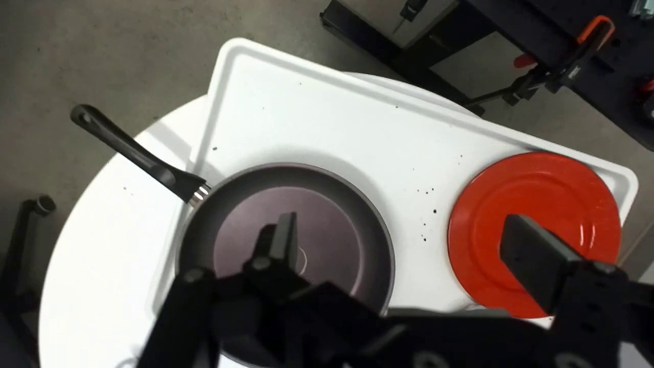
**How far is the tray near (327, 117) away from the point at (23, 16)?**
145.4 centimetres

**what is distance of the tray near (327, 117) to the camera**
57.0 centimetres

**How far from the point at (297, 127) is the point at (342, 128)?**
6.9 centimetres

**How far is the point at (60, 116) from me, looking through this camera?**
140.3 centimetres

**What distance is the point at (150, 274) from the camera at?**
59.8 centimetres

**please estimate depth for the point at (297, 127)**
57.2 centimetres

